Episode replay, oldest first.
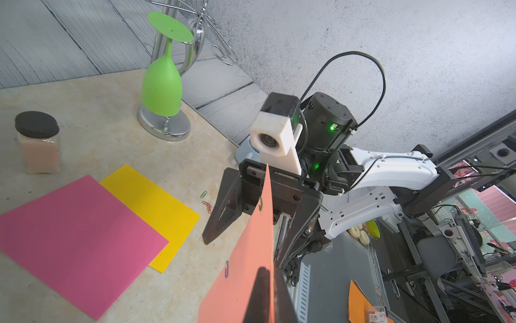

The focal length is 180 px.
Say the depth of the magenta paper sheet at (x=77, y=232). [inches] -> 12.3 inches
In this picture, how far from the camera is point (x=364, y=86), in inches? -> 23.4 inches
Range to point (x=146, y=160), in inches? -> 18.1 inches
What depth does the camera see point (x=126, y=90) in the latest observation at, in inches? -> 21.5 inches
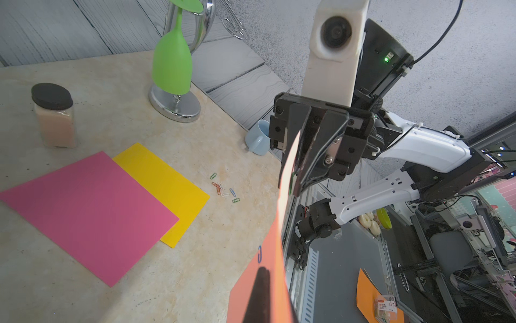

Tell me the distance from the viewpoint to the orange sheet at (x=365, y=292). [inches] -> 24.8 inches
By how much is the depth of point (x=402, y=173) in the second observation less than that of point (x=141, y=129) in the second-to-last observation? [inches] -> 3.4 inches
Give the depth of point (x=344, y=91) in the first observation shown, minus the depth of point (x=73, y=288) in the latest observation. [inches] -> 13.9 inches
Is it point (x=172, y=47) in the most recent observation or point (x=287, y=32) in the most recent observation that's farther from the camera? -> Point (x=287, y=32) in the most recent observation
